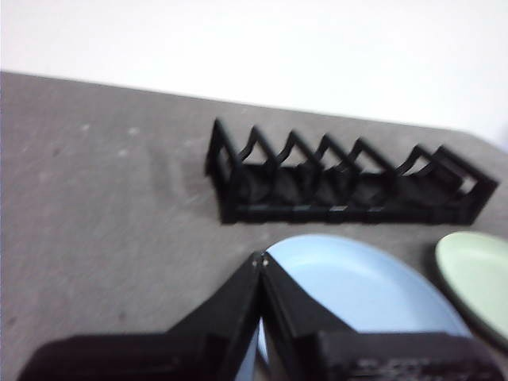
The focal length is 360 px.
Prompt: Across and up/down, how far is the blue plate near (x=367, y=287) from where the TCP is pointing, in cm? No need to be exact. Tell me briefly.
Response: Just 11 cm to the right and 15 cm down.

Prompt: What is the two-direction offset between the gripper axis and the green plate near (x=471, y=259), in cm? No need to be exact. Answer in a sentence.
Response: In the tool frame, pointing the fingers straight at the green plate near (x=471, y=259) calls for a shift of 27 cm to the right and 17 cm down.

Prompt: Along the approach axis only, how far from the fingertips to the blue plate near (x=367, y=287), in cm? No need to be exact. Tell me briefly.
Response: Looks like 19 cm.

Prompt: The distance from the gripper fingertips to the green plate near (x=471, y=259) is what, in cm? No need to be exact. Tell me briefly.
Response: Roughly 43 cm.

